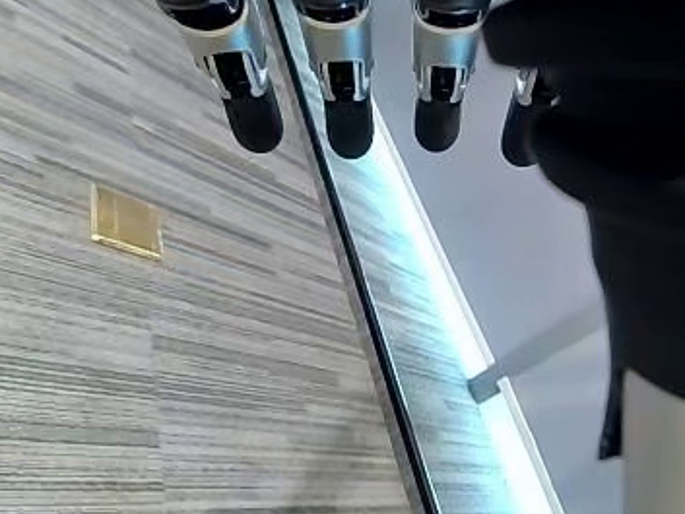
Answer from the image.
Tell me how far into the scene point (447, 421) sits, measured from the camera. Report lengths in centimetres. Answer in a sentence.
The camera is 124.5 centimeters from point (447, 421).
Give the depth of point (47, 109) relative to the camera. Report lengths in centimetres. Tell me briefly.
Roughly 99.6 centimeters.
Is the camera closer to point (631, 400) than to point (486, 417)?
yes
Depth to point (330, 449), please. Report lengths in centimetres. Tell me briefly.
Somewhere near 99.0 centimeters.
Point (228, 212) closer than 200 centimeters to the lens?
yes
